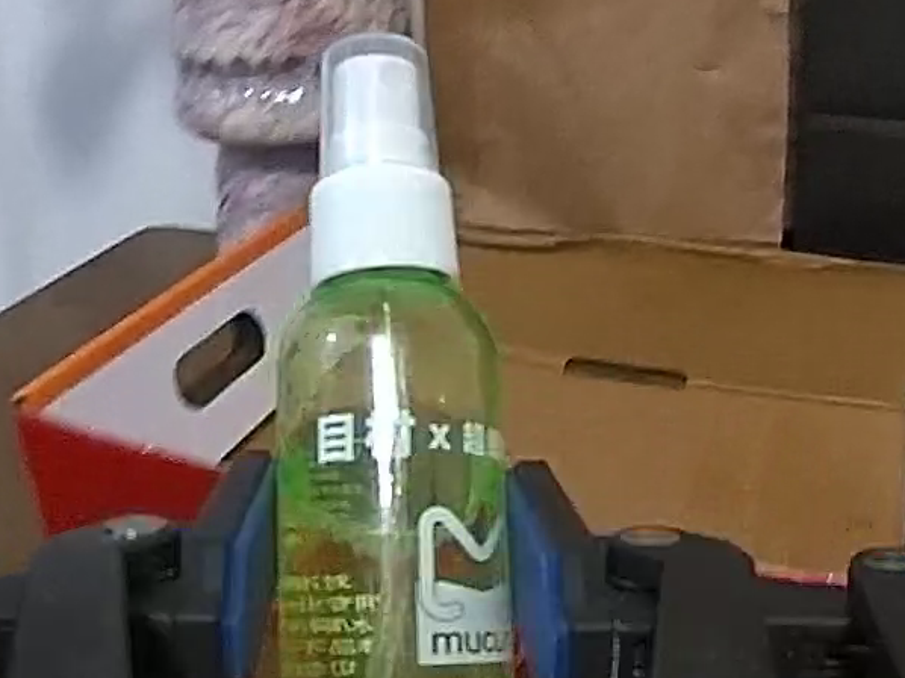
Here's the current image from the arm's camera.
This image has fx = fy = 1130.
Prompt: The white cap @ x=377, y=206 width?
Response: 0.016 m

Prompt: Which lies at the greater depth: the green spray bottle or the orange-edged cardboard box?
Response: the orange-edged cardboard box

Prompt: Estimate the distance between the camera and the white cap @ x=377, y=206.
Response: 0.152 m

